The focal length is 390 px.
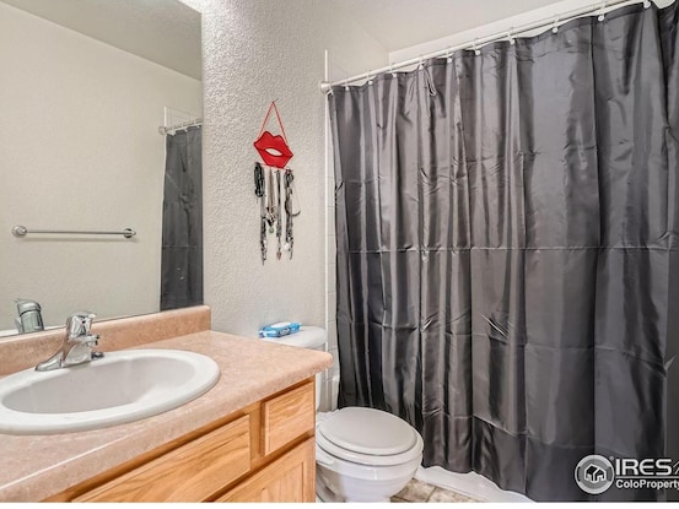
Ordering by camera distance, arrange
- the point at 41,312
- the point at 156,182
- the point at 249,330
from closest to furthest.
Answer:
the point at 41,312
the point at 156,182
the point at 249,330

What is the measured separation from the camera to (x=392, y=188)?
180 cm

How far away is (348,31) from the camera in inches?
84.4

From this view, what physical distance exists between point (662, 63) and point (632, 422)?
3.85ft

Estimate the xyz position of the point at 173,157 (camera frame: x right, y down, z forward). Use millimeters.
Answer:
(-549, -320, 1278)

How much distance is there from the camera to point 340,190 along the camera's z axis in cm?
196

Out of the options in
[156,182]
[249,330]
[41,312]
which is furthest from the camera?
[249,330]

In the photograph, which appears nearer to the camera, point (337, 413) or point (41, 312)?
point (41, 312)

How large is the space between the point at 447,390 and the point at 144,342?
1.22 m

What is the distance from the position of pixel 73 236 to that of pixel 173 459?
2.24 feet

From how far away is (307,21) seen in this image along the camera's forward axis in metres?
1.85

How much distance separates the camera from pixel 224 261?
4.74 ft

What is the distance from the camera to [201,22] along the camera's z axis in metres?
1.35

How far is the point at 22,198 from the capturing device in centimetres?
95

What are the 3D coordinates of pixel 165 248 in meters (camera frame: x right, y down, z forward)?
(-0.57, -0.02, 1.26)

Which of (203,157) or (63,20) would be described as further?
(203,157)

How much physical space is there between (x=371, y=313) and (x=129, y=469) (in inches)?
54.1

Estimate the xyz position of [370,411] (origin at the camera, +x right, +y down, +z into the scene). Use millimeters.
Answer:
(129, 671, 1664)

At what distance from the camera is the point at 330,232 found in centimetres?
200

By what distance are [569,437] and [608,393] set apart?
22cm

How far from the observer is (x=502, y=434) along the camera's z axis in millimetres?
1551

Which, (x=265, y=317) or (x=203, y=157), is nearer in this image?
(x=203, y=157)

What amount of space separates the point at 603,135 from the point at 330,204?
1158 mm
